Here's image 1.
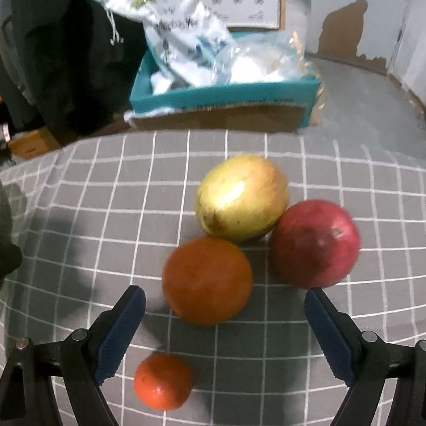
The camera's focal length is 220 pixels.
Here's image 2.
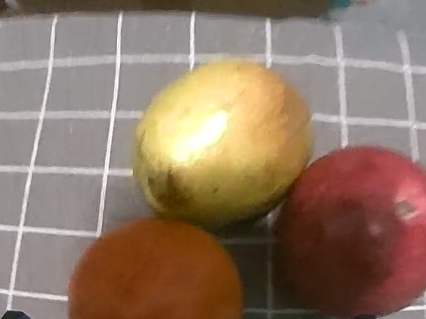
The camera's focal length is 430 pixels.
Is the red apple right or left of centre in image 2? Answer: Right.
